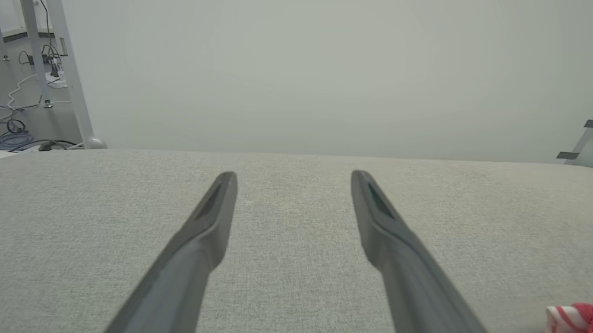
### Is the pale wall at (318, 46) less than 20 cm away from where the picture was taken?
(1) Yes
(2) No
(2)

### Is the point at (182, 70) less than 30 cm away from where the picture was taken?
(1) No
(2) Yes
(1)

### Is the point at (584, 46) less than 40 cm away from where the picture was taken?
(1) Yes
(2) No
(2)

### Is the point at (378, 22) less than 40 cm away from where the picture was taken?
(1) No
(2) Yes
(1)

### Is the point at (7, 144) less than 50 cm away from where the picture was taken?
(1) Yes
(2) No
(2)

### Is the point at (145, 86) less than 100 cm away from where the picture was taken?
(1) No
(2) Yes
(2)

